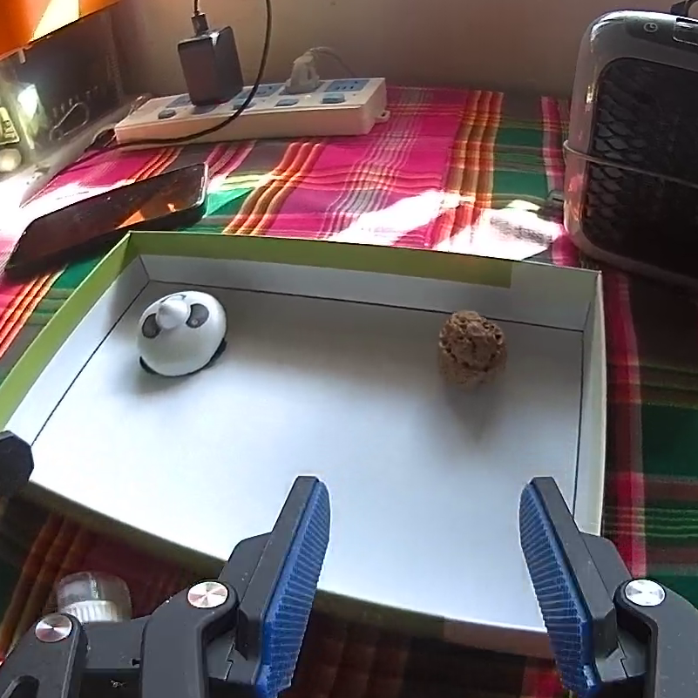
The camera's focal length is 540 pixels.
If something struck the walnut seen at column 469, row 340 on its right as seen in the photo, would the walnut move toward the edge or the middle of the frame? the middle
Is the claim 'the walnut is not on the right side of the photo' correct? no
